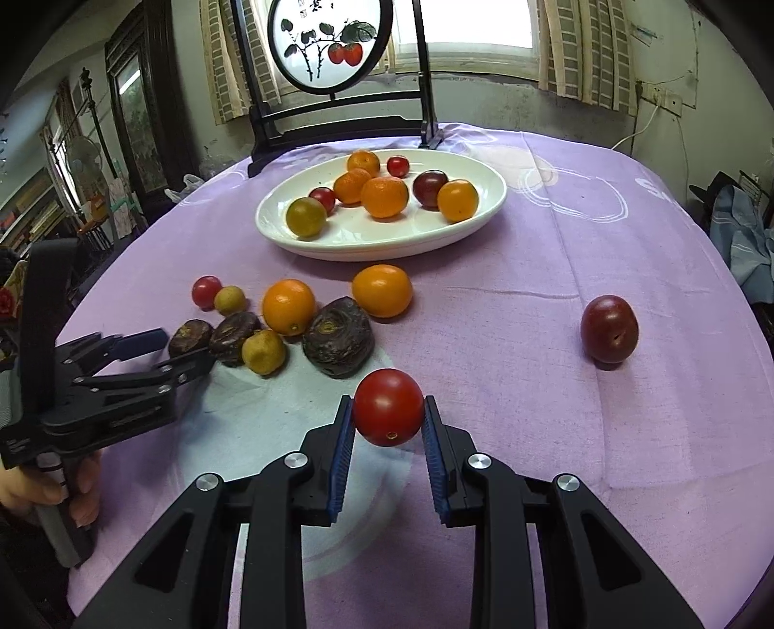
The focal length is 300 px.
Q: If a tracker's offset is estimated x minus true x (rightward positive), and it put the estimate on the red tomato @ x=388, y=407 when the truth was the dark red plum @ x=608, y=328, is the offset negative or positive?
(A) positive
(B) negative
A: B
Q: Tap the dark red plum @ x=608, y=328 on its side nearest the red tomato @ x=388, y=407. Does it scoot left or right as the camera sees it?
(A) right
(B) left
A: A
